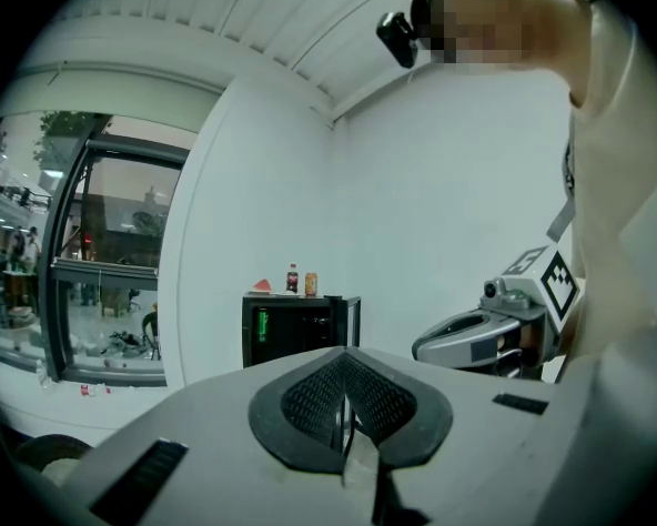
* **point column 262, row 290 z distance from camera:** 78.0 centimeters.
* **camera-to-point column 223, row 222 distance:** 77.9 centimeters.
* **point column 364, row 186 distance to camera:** 109.8 centimeters.
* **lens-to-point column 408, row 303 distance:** 79.8 centimeters.
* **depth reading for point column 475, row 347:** 10.2 centimeters.
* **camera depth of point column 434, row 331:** 15.0 centimeters.
